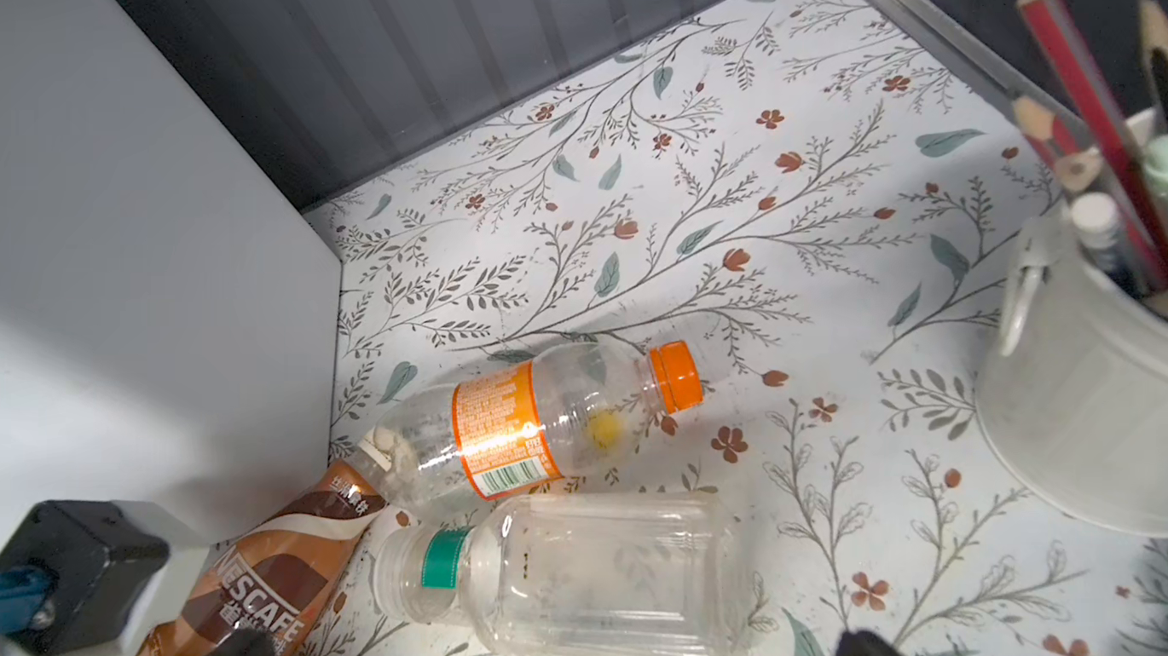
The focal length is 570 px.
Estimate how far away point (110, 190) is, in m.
0.255
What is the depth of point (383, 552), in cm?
26.9
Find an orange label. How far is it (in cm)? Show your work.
Location: (507, 458)
Opposite edges: (457, 444), (540, 422)
Span in the image = √((540 − 457)² + (444 − 422)²) = 86 px
Real span ≈ 4.0 cm
Depth = focal length × real span ÷ span in the image = 570 × 4.0 ÷ 86 = 26.5 cm
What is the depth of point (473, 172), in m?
0.453
